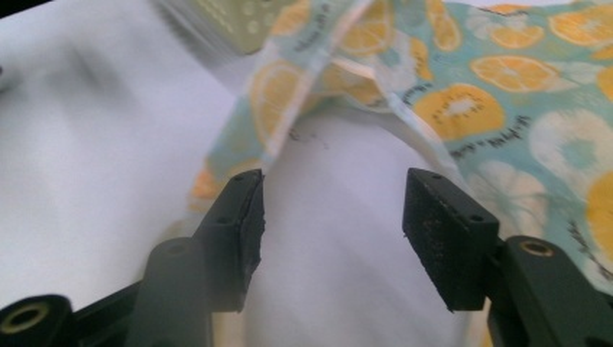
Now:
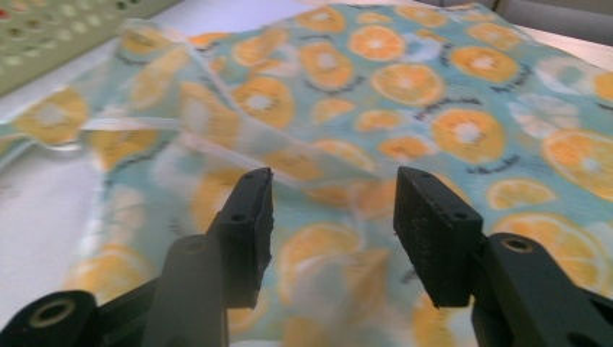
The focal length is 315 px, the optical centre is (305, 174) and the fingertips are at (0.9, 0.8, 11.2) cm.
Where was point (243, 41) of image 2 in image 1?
[554, 15]
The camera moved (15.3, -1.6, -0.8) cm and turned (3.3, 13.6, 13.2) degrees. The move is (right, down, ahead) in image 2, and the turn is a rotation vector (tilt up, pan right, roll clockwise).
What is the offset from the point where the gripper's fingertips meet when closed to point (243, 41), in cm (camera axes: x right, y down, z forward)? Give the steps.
In image 1: (554, 15)
Lens distortion: small
With the camera's turn undone = (554, 15) rotated by (-3.3, -13.6, -13.2) degrees = (413, 18)
Parallax in x = 413 - 243 = 170 px
Pixels from centre = 413 - 305 = 108 px
Depth = (focal length × move right - pixels from centre × move ahead) / parallax = (315 × 15.3 - 108 × (-0.8)) / 170 = (4819.5 - (-86.4)) / 170 = 4905.9 / 170 = 28.9 cm
Right of the camera = (x - centre x) × depth / focal length = (243 - 305) × 28.9 / 315 = -5.7 cm
Down from the camera = (y - centre y) × depth / focal length = (41 - 174) × 28.9 / 315 = -12.2 cm
Offset = (right, down, depth) - fingertips = (-5.7, -12.2, 28.9) - (0.9, 0.8, 11.2) = (-6.6, -13.0, 17.7) cm
Between the fingers? no
